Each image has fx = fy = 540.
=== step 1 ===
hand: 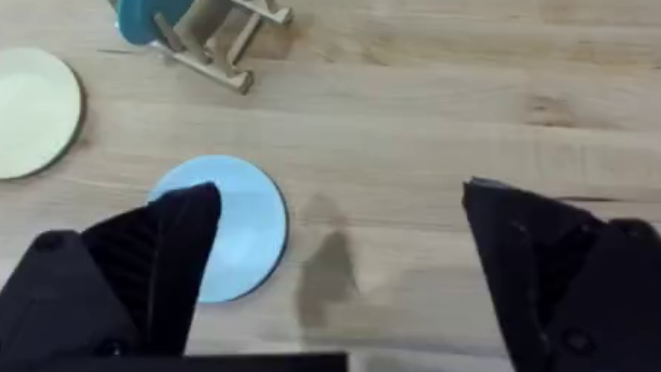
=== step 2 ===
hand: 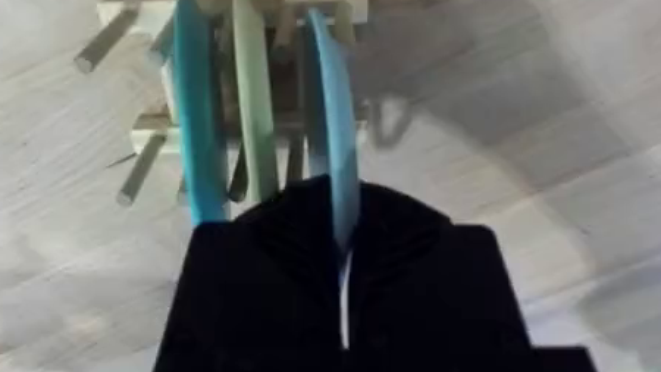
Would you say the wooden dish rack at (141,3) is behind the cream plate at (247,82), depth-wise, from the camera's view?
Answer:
yes
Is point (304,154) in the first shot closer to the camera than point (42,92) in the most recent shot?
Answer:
no
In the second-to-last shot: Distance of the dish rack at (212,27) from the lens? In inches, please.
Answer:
roughly 18.2 inches
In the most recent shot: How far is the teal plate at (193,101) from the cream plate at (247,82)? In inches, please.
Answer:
roughly 0.9 inches
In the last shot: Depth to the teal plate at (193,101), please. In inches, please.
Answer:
roughly 7.9 inches
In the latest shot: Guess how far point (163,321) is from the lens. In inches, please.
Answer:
roughly 15.1 inches
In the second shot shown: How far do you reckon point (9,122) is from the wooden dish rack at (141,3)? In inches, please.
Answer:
roughly 4.5 inches
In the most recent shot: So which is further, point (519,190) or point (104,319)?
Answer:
point (104,319)
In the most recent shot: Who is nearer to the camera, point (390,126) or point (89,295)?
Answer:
point (390,126)
